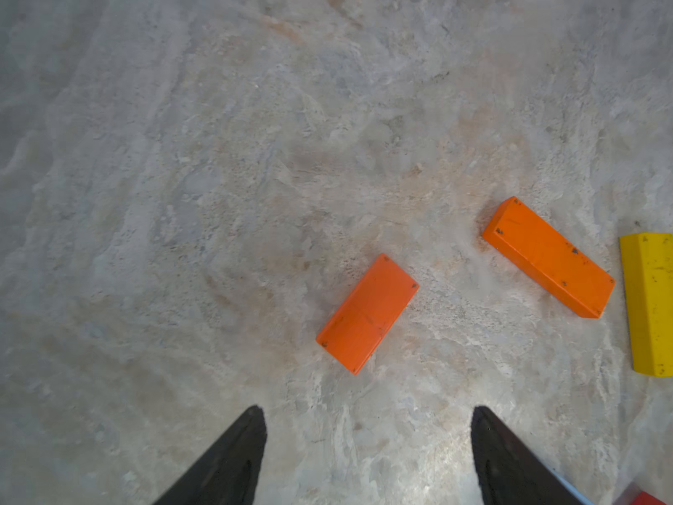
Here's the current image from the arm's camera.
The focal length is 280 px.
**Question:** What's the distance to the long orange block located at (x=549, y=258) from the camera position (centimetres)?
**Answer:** 18.5 centimetres

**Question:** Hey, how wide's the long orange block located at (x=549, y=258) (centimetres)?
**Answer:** 3.3 centimetres

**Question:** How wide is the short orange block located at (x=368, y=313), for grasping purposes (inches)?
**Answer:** 1.2 inches

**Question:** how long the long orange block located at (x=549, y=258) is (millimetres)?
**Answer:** 94 millimetres

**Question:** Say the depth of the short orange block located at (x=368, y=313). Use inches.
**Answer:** 6.3 inches

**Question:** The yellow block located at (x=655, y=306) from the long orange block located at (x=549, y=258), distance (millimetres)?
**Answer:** 86 millimetres

